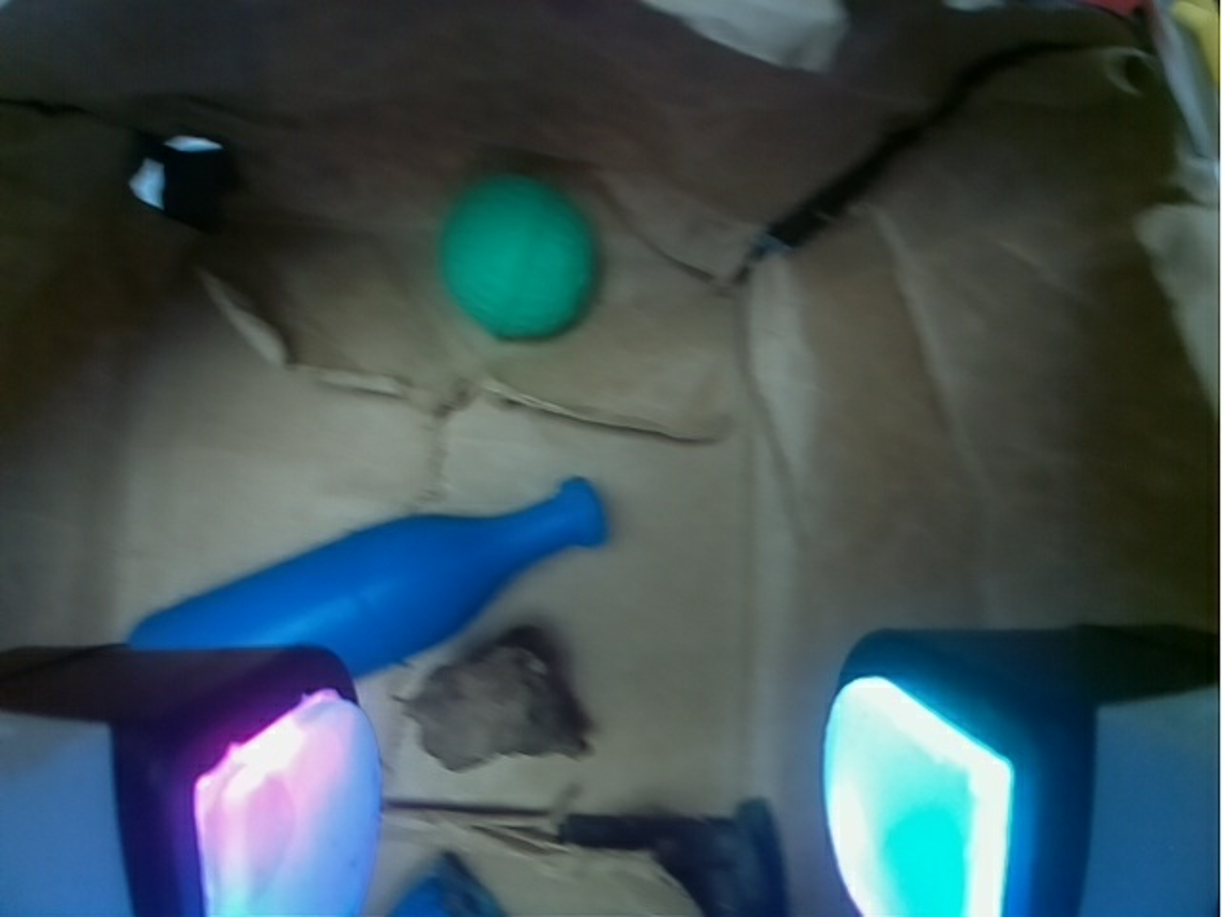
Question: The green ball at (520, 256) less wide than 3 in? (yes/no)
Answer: Yes.

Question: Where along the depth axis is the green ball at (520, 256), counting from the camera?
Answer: Its depth is about 14.7 cm.

